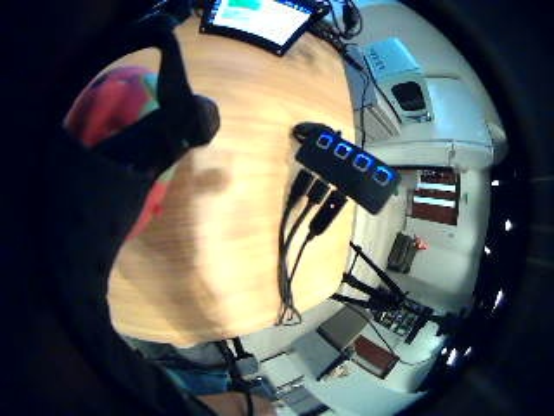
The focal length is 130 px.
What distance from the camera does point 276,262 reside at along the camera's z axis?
0.426 ft

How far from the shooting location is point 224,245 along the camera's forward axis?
10.3cm

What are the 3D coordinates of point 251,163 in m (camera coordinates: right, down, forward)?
(-0.025, -0.031, 0.108)

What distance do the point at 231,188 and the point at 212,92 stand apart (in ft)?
0.284

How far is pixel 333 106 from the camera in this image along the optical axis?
14.7 centimetres

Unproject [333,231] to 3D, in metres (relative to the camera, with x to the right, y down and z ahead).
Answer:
(0.071, 0.042, 0.167)

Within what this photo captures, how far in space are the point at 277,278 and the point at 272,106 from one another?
18.0 cm

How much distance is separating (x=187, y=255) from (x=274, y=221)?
84mm

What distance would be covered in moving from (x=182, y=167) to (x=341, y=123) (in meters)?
0.194

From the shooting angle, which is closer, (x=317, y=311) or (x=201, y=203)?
(x=201, y=203)

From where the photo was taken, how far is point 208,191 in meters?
0.094

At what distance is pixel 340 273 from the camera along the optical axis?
189 millimetres

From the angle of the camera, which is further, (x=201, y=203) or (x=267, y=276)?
(x=267, y=276)

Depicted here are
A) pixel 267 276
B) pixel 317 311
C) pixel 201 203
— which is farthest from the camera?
pixel 317 311

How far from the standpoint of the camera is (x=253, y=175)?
110 millimetres

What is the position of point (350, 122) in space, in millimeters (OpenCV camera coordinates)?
(107, -120, 167)

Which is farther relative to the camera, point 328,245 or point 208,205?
point 328,245

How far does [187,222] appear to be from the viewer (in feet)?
0.287

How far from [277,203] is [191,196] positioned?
0.247 ft

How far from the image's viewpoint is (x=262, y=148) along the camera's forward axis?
0.363 ft

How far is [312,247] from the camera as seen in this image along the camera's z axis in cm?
15.3

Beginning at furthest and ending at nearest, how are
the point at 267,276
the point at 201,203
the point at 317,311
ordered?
1. the point at 317,311
2. the point at 267,276
3. the point at 201,203

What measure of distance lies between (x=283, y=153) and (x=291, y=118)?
4.0cm
